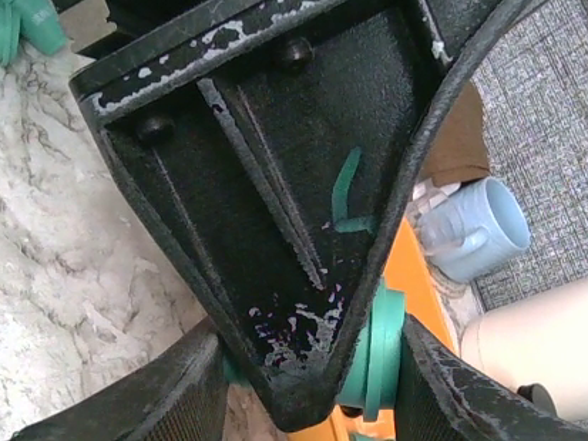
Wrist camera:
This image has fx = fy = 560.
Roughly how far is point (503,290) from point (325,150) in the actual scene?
68.0 cm
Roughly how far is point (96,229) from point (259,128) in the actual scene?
27.5 cm
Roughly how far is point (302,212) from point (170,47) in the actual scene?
3.9 cm
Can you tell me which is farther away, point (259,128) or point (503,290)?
point (503,290)
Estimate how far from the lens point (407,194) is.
10.7 cm
